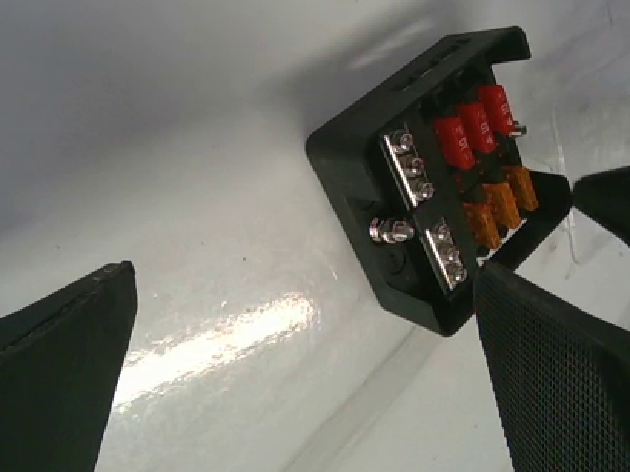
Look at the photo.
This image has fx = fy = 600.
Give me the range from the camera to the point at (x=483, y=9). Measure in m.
0.250
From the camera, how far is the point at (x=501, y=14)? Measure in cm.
25.7
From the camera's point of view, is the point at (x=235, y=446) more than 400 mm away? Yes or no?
No.
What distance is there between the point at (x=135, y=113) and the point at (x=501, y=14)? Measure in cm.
16.8
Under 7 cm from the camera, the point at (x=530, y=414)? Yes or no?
No.
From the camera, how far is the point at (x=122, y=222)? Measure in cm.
18.2
